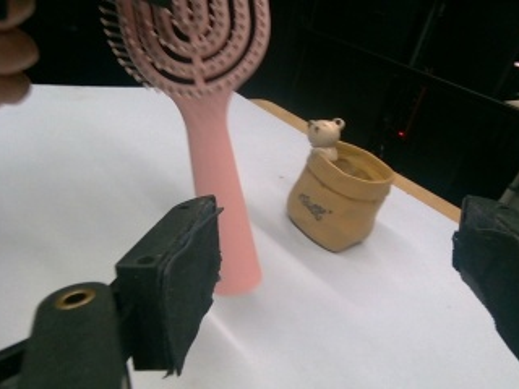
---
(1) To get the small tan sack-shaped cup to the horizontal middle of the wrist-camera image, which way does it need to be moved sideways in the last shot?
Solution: left
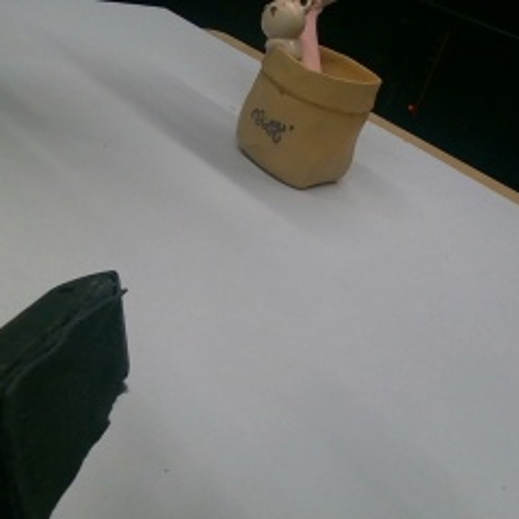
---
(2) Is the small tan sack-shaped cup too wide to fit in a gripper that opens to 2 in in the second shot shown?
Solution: yep
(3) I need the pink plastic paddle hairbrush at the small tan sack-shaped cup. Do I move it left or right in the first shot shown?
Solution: right
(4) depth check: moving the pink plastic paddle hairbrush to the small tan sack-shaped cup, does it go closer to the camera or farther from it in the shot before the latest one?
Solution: farther
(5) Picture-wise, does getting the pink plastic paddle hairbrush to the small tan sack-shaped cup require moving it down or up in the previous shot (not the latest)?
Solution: down
